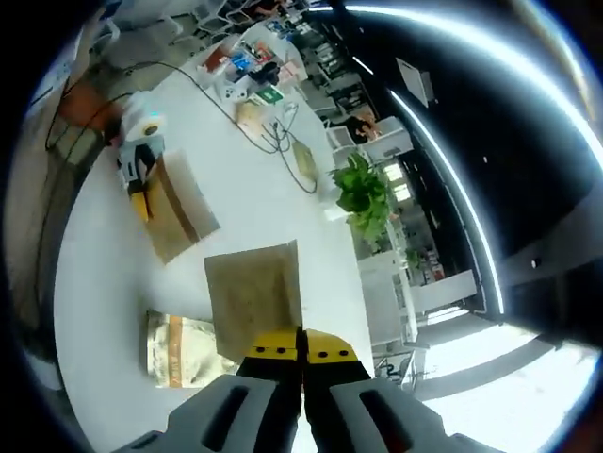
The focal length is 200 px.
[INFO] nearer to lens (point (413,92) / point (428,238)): Point (413,92).
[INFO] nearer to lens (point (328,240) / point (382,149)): Point (328,240).
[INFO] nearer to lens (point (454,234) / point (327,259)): Point (327,259).
